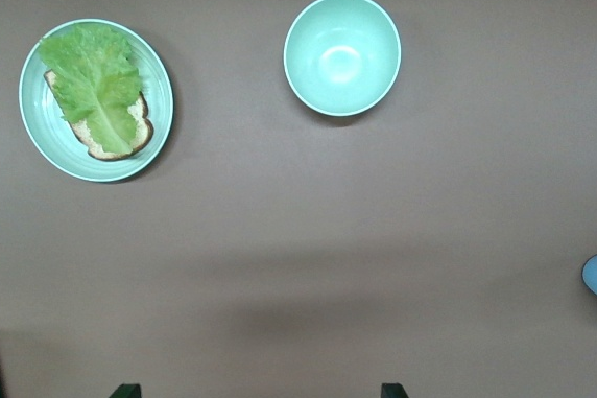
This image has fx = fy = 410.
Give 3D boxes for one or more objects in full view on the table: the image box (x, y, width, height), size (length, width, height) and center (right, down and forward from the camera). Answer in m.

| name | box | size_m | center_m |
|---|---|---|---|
| mint green plate | [19, 19, 155, 163] | [0.197, 0.195, 0.023] | [-0.260, -0.125, 0.532] |

